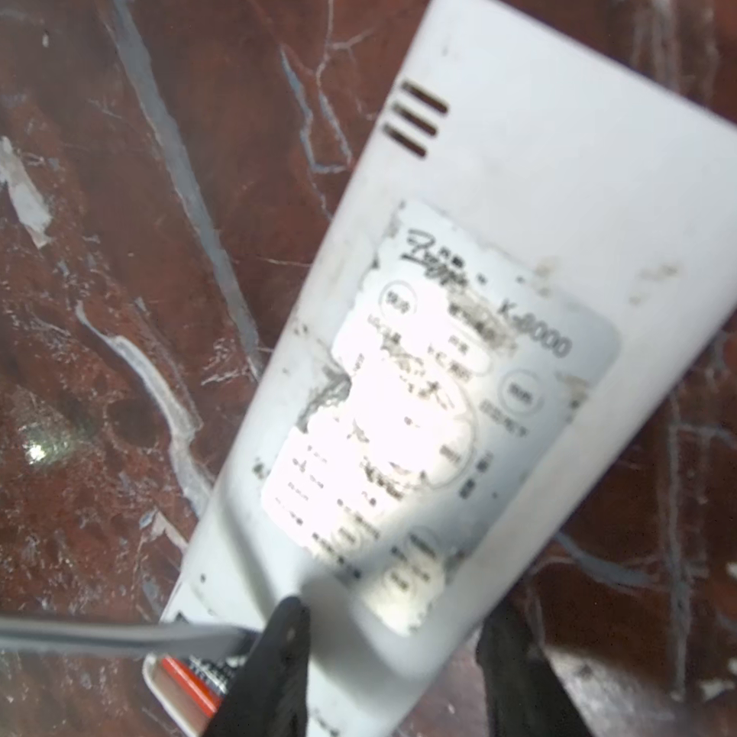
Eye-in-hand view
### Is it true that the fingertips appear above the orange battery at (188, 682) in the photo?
Yes.

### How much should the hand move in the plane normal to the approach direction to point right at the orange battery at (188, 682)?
You'd move 43 mm to the left and 30 mm down.

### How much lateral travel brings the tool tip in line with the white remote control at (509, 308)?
Roughly 17 mm to the right.

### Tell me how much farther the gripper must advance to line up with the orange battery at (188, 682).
7 mm more.

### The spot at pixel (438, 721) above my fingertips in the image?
No.

